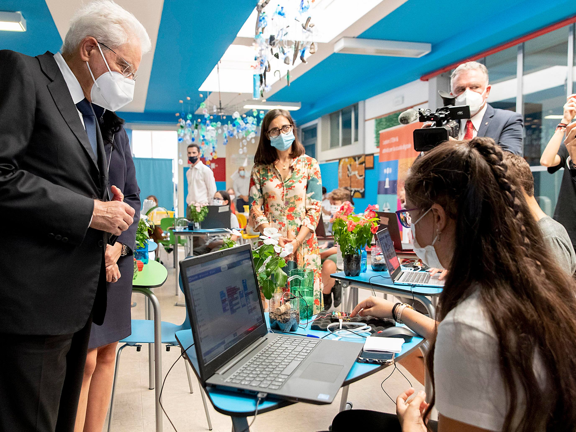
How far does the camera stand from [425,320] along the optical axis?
55.8 inches

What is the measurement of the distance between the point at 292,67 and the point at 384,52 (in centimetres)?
151

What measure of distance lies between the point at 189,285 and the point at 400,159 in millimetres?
7616

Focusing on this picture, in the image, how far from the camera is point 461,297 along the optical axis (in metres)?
0.88

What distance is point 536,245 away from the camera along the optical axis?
0.92 m

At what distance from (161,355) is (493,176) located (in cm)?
167

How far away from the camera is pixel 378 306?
1.51 m

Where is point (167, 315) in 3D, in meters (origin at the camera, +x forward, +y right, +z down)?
(4.56, -1.26, 1.04)

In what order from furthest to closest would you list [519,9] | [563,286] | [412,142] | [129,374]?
[412,142] > [519,9] > [129,374] > [563,286]

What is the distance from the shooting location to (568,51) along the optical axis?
17.2 feet

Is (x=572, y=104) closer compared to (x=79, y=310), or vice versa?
(x=79, y=310)

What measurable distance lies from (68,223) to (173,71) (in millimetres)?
7685

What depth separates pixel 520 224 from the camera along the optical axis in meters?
0.89

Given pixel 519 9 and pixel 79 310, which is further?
pixel 519 9

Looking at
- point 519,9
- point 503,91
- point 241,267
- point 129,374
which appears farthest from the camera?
point 503,91

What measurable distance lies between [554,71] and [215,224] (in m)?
4.74

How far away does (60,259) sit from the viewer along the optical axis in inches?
43.2

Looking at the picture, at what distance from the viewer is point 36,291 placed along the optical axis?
1.06 m

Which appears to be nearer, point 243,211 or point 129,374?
point 129,374

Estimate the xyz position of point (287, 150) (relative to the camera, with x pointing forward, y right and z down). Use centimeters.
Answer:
(269, -1, -40)

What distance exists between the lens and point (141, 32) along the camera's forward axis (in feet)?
4.52

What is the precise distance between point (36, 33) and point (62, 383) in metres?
6.61

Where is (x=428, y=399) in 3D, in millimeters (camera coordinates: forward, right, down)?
(1247, 399, 521)
